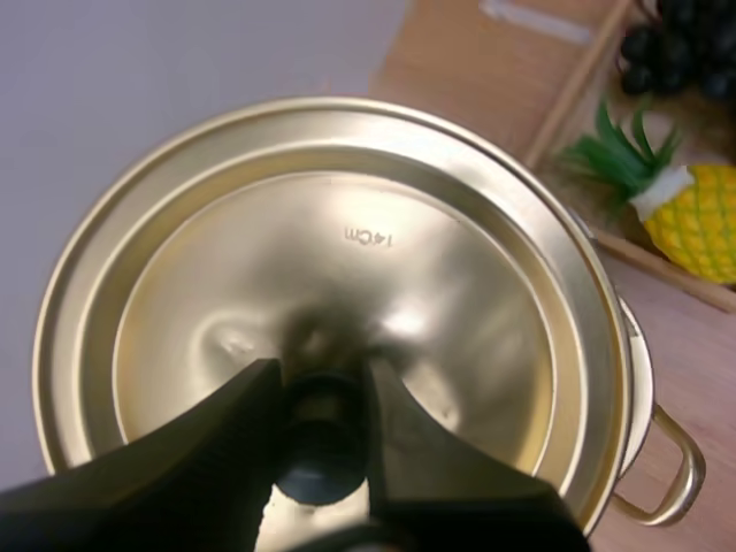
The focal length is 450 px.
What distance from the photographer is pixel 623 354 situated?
130 mm

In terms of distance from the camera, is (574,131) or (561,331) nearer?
(561,331)

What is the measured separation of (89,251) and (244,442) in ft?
0.271

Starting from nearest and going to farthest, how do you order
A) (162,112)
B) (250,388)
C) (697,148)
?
(250,388), (697,148), (162,112)

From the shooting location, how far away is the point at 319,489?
113 millimetres

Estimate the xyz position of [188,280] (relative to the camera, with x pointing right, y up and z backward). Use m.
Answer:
(-0.059, -0.002, -0.140)

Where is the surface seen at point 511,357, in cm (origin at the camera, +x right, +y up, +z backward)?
(4.2, -2.6, -13.9)

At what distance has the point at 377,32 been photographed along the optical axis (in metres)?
0.362

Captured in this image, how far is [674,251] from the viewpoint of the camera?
25.5cm

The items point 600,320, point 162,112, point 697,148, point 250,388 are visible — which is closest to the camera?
point 250,388

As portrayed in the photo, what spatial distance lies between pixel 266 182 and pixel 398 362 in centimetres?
6.9

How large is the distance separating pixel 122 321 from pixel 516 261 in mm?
125

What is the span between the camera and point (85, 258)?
13.4 centimetres

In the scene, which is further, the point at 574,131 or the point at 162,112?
the point at 162,112

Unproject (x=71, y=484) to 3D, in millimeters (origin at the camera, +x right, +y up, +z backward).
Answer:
(-43, -29, -62)

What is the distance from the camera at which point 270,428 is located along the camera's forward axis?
11.4 cm

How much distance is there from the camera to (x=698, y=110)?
28.8 centimetres

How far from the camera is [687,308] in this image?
0.292 m

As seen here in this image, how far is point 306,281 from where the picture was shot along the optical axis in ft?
0.456

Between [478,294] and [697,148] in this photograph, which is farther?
[697,148]

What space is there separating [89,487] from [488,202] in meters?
0.111

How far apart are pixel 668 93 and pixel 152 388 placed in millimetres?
327

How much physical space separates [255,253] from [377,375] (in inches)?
2.19
